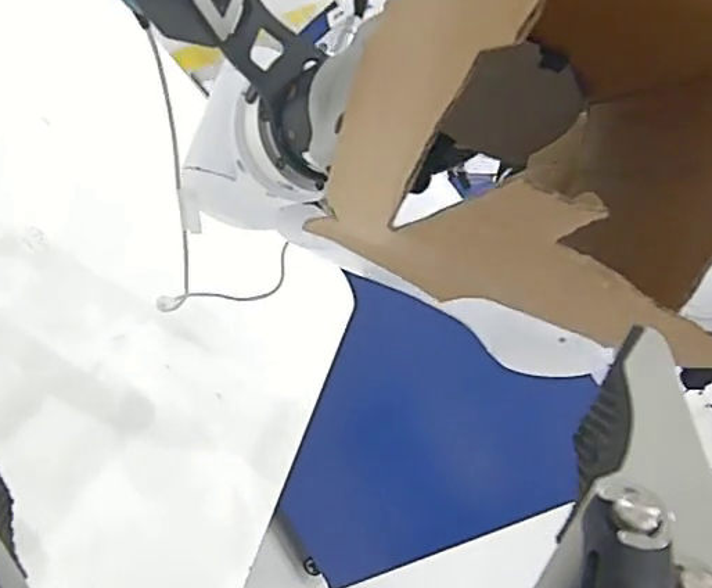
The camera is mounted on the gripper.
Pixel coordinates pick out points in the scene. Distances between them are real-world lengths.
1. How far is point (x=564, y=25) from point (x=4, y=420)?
Around 0.352 metres
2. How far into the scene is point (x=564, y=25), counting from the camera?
Around 0.201 metres
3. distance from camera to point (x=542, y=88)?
Around 0.228 metres
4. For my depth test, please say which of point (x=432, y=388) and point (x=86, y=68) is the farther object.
Point (x=432, y=388)
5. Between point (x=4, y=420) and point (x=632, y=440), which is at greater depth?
Point (x=4, y=420)
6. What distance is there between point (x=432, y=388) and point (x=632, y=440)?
Around 1.221 metres
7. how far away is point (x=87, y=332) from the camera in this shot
Around 0.461 metres
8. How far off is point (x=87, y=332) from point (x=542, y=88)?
Around 0.358 metres
